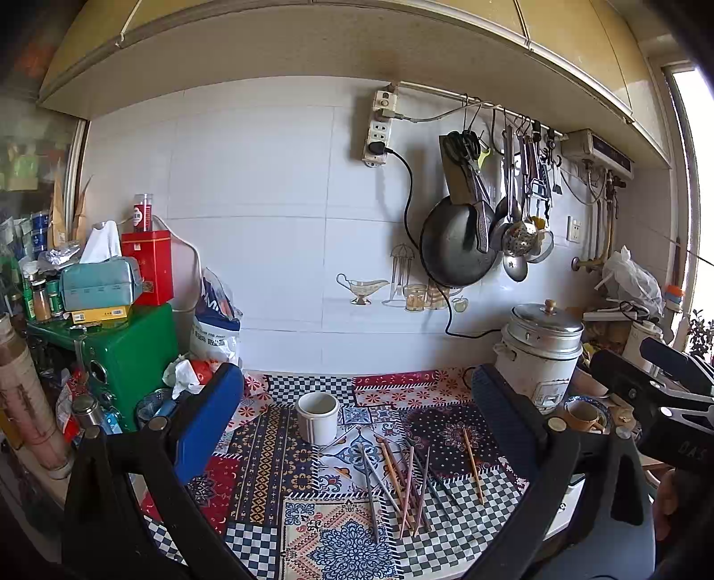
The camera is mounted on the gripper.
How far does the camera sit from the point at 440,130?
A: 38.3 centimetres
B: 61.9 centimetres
B
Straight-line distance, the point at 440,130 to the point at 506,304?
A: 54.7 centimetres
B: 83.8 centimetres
A
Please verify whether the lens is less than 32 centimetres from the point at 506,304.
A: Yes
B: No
B
